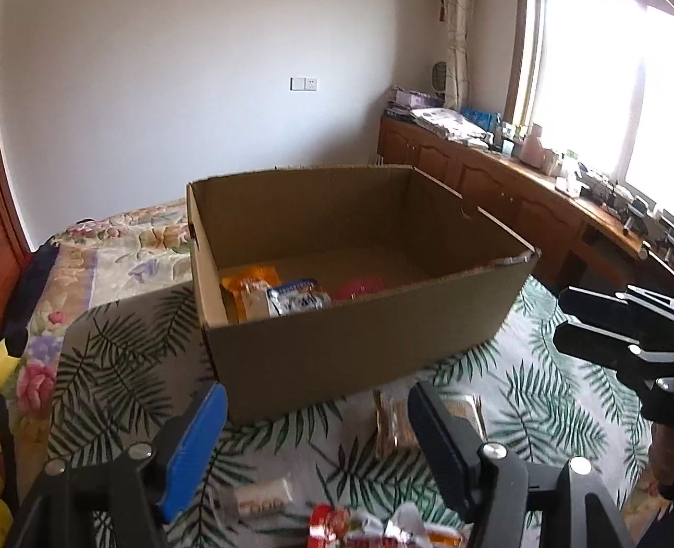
Q: Which is farther from the spot the photo was taken from, the orange packet located at (252, 278) or the cardboard box located at (364, 343)?
A: The orange packet
Q: Which is farther from the spot the photo was taken from, the spot at pixel (512, 224) or the blue-and-white packet located at (299, 296)?
A: The spot at pixel (512, 224)
Q: Which is farther from the spot the photo was taken from, the palm-leaf bedspread located at (124, 353) or the brown packet located at (393, 426)?
A: The palm-leaf bedspread
Q: Which is farther from the spot the photo was taken from, the small pale packet located at (265, 499) or the spot at pixel (543, 118)?
A: The spot at pixel (543, 118)
